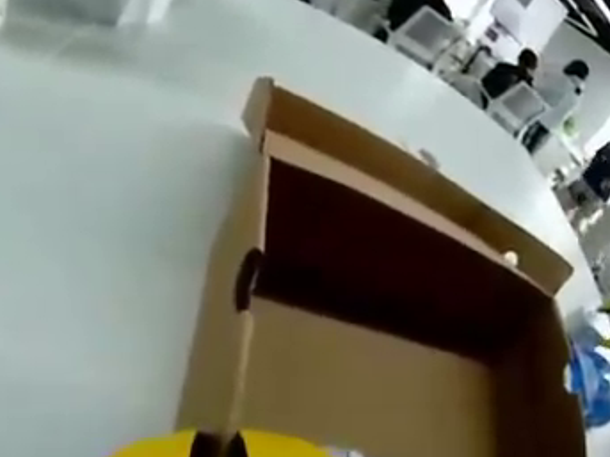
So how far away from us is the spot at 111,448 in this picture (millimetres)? 143 mm.
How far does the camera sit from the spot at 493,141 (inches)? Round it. 35 in.
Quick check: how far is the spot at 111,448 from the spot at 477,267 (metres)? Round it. 0.25 m.
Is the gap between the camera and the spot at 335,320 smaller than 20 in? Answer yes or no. Yes.
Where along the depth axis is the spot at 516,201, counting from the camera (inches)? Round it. 27 in.
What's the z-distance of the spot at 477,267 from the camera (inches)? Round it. 10 in.
